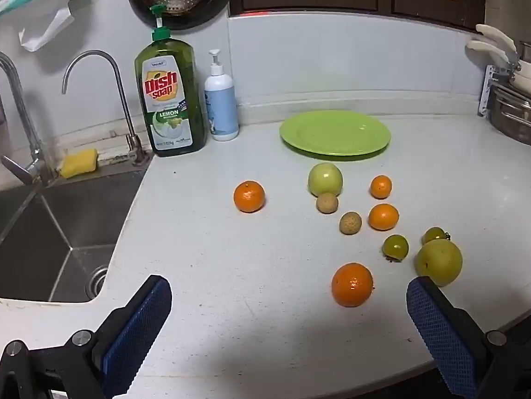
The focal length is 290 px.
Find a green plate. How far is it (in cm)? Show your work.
Pixel: (327, 131)
Edges: (279, 131), (390, 134)
Size in the image = √((390 - 279)² + (134 - 131)²) = 111 px
Physical size ≈ 22.1 cm
Distance from the camera = focal length × physical size / size in the image = 290 × 22.1 / 111 = 57.7 cm
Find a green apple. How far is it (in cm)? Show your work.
Pixel: (324, 179)
Edges: (308, 179), (342, 179)
Size in the image = 342 - 308 = 34 px
Physical size ≈ 4.8 cm
Distance from the camera = focal length × physical size / size in the image = 290 × 4.8 / 34 = 40.9 cm
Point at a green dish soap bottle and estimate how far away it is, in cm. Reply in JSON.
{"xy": [164, 66], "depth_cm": 42.3}
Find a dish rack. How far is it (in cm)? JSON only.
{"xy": [496, 77], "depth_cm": 62.0}
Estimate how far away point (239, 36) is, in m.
0.531
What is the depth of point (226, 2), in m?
0.471
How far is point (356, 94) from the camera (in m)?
0.652
